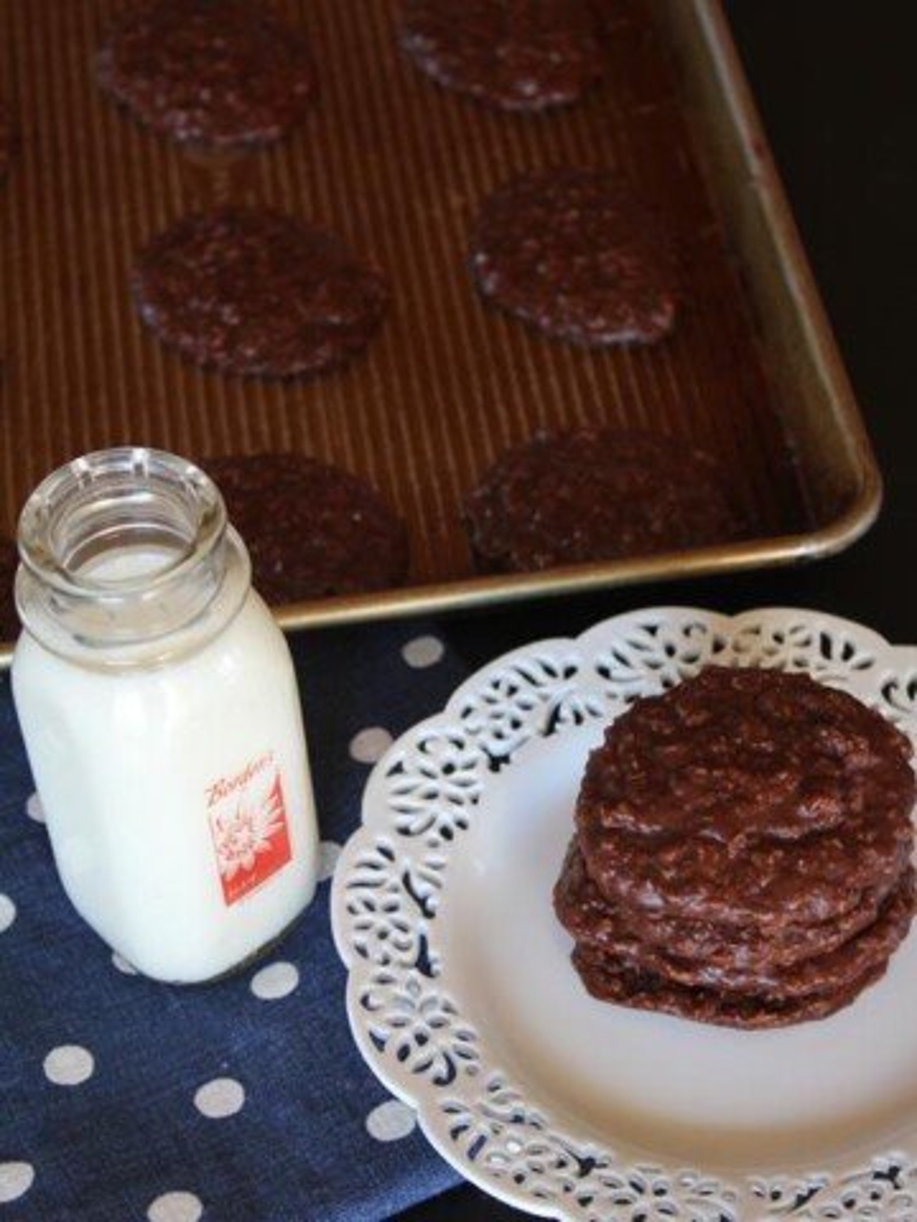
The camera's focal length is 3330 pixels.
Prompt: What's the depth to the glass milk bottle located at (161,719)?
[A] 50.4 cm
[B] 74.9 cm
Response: [B]

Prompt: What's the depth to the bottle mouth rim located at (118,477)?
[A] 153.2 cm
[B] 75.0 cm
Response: [B]

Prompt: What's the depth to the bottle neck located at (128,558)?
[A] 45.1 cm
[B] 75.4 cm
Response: [B]

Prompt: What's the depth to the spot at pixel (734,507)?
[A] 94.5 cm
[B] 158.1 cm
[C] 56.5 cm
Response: [A]

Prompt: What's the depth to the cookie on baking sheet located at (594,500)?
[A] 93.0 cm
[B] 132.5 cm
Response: [A]

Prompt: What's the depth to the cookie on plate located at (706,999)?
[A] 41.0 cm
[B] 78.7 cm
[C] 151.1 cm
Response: [B]

